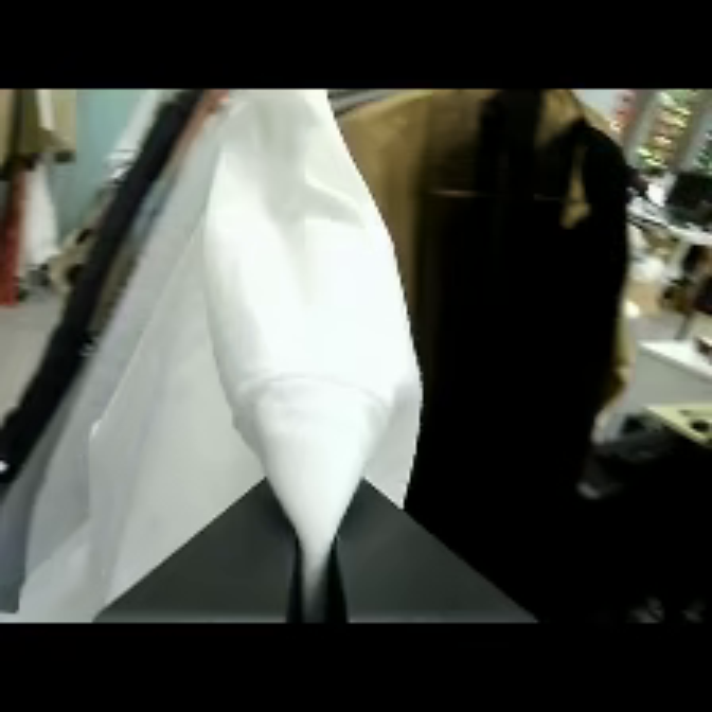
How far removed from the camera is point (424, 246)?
0.894 m

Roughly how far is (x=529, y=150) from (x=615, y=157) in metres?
0.098

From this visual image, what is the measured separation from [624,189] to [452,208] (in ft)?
0.647

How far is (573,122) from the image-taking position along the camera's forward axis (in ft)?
2.671

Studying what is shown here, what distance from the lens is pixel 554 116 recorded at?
81.1cm

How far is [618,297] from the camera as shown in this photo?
2.996 feet

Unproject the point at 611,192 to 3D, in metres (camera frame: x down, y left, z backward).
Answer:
(-0.237, -0.353, -0.855)

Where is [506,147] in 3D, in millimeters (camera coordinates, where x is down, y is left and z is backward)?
(-281, -225, -832)

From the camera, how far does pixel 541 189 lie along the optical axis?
853mm

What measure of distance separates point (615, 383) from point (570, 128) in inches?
13.16

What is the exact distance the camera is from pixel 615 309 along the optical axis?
91.9 cm

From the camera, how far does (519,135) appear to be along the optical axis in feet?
2.703

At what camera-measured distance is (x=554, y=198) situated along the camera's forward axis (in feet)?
2.813

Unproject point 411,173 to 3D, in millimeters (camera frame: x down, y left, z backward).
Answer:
(-258, -119, -852)

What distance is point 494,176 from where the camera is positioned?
0.848 meters
